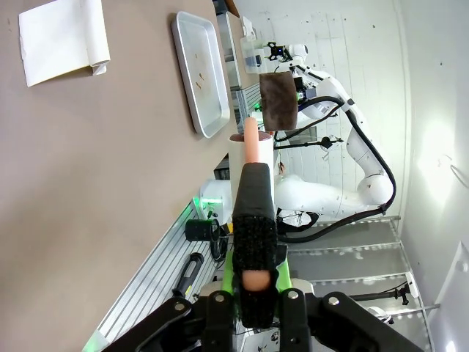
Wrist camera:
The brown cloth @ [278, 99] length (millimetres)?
163 millimetres
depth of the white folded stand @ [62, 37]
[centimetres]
23.7 centimetres
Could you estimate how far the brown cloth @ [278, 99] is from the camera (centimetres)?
71.4 centimetres
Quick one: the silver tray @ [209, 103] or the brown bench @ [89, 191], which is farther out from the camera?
the silver tray
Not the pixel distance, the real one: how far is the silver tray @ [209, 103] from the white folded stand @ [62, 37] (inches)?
22.9 inches
